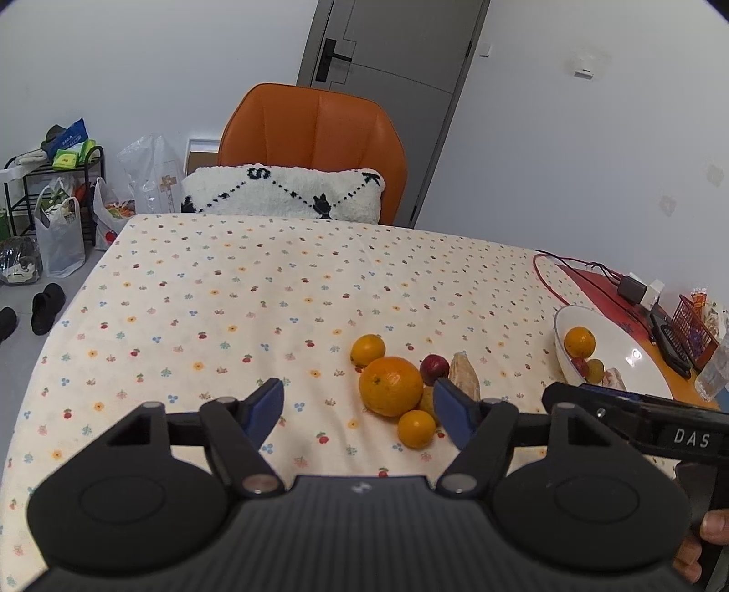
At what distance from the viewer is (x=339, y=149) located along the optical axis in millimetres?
805

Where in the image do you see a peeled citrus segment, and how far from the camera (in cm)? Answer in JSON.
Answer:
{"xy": [465, 371], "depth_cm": 24.5}

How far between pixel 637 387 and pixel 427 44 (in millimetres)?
1815

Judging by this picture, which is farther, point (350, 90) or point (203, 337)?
point (350, 90)

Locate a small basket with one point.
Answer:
(693, 328)

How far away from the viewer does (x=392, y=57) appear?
4.577ft

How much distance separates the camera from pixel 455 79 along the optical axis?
1.536 meters

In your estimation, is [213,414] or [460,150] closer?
[213,414]

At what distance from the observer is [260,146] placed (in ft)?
2.298

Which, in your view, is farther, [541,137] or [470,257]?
[541,137]

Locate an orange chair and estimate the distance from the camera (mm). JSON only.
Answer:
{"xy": [315, 128], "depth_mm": 774}

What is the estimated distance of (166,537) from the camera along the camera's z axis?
40mm

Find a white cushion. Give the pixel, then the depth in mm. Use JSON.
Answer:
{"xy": [283, 191], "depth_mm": 674}

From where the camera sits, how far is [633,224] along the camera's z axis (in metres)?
0.774

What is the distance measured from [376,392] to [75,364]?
222mm

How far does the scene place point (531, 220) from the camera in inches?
47.28

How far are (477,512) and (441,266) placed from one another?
40.6 centimetres

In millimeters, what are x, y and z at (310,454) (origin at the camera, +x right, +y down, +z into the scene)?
(-30, 92, 191)

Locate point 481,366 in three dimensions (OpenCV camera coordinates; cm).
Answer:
(11.2, 5.7, 29.5)

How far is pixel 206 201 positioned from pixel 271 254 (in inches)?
13.63

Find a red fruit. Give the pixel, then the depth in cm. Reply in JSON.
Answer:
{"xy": [434, 369], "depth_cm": 25.2}

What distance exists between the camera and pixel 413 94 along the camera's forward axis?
155.4cm

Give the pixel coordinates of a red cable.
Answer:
(548, 288)
